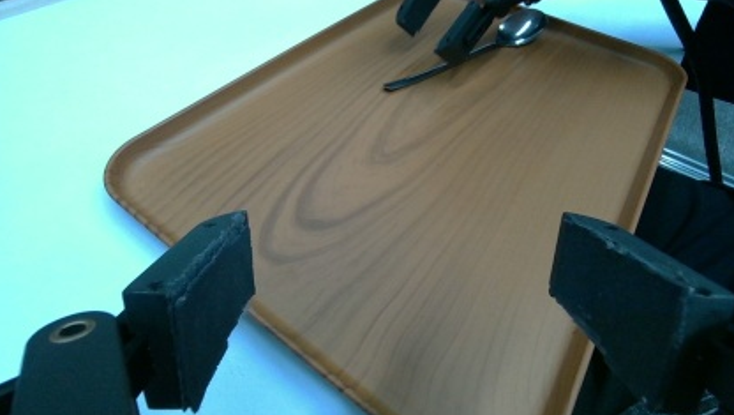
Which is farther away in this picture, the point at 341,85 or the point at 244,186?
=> The point at 341,85
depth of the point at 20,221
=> 21.2 cm
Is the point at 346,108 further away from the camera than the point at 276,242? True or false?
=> True
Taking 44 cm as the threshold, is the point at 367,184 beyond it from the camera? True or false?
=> False
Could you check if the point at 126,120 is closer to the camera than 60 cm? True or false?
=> True
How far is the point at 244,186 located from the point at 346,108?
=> 9.7 cm
